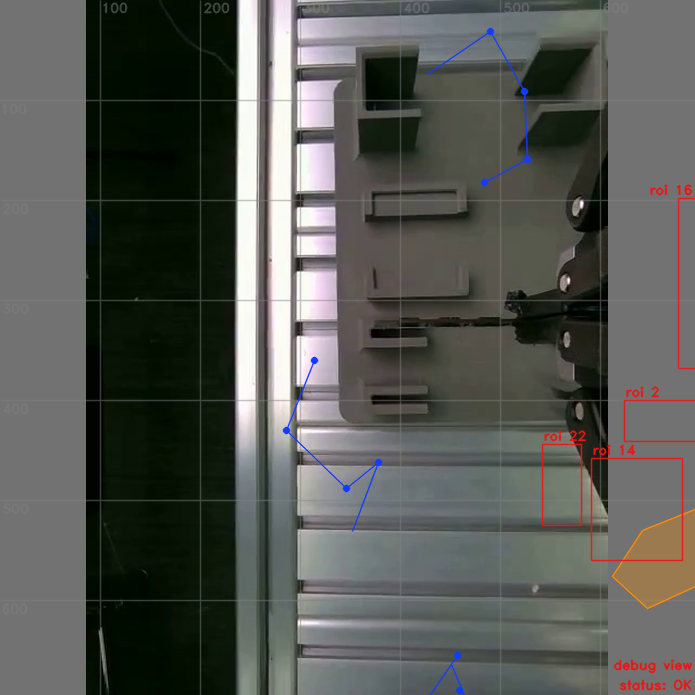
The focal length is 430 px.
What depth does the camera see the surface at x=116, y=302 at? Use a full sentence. From the viewpoint of this photo, the surface at x=116, y=302 is 110.1cm away.
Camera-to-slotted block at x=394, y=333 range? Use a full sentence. The slotted block at x=394, y=333 appears at a camera distance of 24.7cm.
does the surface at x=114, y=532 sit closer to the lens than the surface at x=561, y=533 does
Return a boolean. false
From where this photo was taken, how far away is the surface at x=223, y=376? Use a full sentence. The image puts the surface at x=223, y=376 at a depth of 108.3cm.
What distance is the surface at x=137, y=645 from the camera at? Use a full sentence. The surface at x=137, y=645 lies at roughly 107.7cm from the camera.
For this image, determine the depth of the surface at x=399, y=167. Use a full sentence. The surface at x=399, y=167 is at a depth of 25.7cm.
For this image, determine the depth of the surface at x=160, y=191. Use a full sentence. The z-distance from the camera to the surface at x=160, y=191 is 110.0cm.
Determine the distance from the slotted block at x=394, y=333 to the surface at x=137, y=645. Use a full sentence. The distance from the slotted block at x=394, y=333 to the surface at x=137, y=645 is 126.1cm.
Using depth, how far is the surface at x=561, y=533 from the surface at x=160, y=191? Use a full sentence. From the surface at x=561, y=533 to the surface at x=160, y=191 it is 116.7cm.
